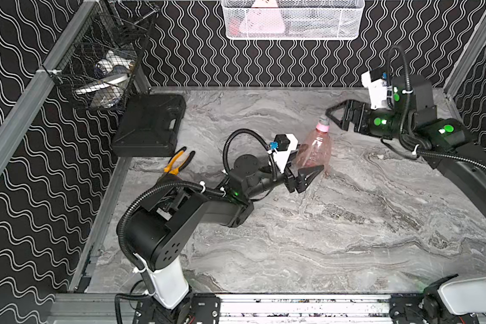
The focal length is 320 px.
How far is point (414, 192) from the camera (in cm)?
96.6
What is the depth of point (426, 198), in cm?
95.2
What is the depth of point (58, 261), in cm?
79.4
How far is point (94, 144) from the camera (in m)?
0.953
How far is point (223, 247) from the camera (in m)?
0.863
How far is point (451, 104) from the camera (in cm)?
125.5
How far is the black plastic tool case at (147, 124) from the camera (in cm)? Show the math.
Real size ≈ 19.1 cm
Edges: (117, 124), (177, 124)
Size in the image = 177 - 117 = 60 px
Depth = focal length × real size / size in the image = 320 × 19.1 / 60 = 101.9 cm
